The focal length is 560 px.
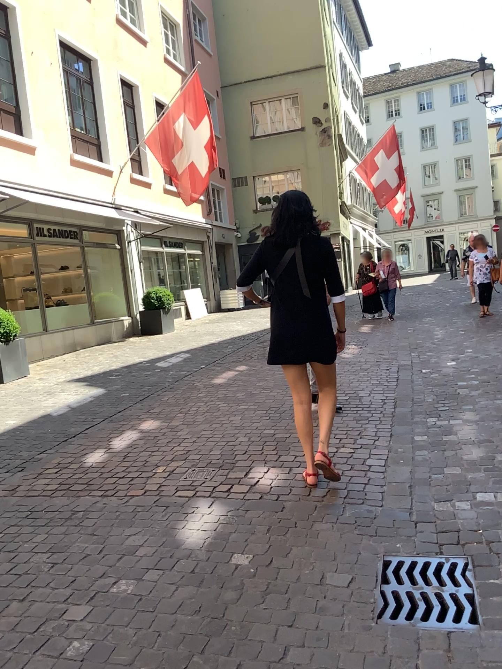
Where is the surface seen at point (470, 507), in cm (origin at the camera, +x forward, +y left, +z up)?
(286, -112, -89)

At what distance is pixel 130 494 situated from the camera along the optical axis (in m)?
3.43

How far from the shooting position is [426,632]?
1982mm

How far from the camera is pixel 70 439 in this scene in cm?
488

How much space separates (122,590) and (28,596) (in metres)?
0.40

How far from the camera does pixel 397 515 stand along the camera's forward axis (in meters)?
2.89

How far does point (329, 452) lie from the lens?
12.8 ft

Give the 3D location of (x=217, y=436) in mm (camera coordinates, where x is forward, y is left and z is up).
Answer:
(4488, 281, -835)

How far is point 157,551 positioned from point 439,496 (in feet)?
5.01

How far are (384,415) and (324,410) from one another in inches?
60.0

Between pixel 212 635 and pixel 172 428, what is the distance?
9.52ft

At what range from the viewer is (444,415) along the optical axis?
14.5ft

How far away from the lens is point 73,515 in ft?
10.4

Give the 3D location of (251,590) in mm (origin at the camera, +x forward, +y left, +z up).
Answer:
(2291, 4, -1059)

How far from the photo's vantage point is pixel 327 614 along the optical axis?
6.91 ft

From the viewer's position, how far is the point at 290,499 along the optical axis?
3.16m

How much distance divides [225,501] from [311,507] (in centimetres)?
50
